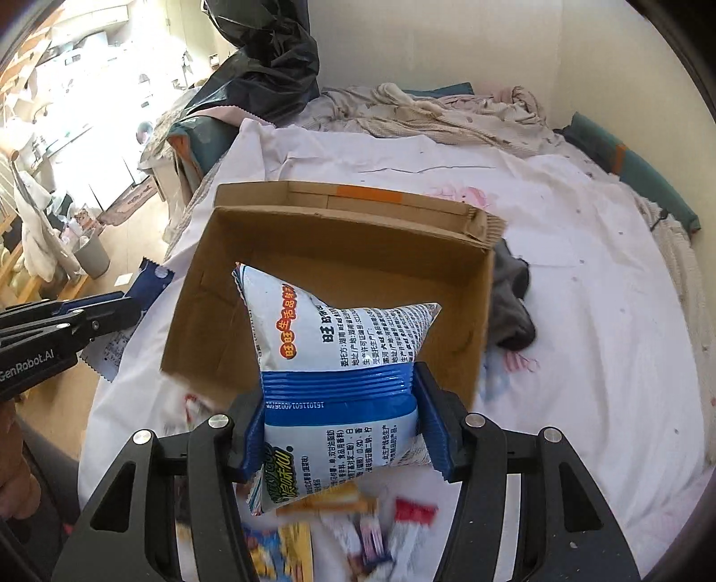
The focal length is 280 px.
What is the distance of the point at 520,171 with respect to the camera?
56.9cm

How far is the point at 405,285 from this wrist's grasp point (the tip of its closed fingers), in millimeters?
202

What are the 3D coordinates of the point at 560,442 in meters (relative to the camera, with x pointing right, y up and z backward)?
(0.061, -0.042, -0.053)

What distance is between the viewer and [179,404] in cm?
28.0

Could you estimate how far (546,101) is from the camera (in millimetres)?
971

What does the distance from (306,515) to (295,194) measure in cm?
44.0

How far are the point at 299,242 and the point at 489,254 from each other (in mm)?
199

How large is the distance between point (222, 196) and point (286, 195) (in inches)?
6.30

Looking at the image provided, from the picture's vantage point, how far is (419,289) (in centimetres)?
31.0

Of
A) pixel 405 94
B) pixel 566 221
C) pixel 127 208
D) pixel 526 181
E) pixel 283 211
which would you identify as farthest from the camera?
pixel 127 208

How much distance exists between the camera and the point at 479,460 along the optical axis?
0.055 meters

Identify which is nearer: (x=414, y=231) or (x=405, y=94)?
(x=414, y=231)

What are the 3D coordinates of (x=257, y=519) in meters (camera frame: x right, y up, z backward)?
(-0.091, -0.226, -0.202)

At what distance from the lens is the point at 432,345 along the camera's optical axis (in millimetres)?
292

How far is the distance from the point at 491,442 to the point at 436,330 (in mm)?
242

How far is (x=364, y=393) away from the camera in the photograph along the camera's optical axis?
3.19 inches

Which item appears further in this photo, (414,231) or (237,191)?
(237,191)

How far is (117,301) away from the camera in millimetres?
128

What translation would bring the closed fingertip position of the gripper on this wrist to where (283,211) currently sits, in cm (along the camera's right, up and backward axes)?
(-6.1, 11.7, -11.7)

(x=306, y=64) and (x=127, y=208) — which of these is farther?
(x=127, y=208)

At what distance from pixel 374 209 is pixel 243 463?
1.253ft

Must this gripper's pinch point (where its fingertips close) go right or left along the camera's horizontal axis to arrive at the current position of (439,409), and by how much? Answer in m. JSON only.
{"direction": "right", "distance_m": 0.029}

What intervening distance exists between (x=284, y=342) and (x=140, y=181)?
119.95 inches

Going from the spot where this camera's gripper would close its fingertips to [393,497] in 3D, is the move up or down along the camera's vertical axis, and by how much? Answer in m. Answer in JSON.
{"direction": "down", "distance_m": 0.161}

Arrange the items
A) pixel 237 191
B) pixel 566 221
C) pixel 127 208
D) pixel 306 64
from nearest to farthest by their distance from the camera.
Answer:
1. pixel 237 191
2. pixel 566 221
3. pixel 306 64
4. pixel 127 208

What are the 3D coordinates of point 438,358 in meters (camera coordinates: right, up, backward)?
(0.100, -0.067, -0.287)

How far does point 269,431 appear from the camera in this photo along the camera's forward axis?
0.257ft
